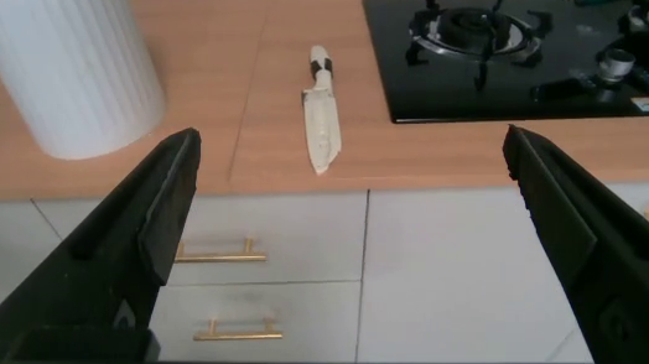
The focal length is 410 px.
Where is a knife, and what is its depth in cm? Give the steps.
Location: (320, 123)
Endpoints: (303, 111), (336, 107)
Size in the image = sqrt((336 - 303)^2 + (111 - 107)^2) = 33 px
Physical size: about 4.2 cm
Distance = focal length * physical size / size in the image = 410 * 4.2 / 33 = 52.2 cm
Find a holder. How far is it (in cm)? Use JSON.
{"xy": [58, 47], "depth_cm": 37.6}
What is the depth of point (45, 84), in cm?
38.8
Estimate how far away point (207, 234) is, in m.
0.505
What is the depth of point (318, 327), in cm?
70.2
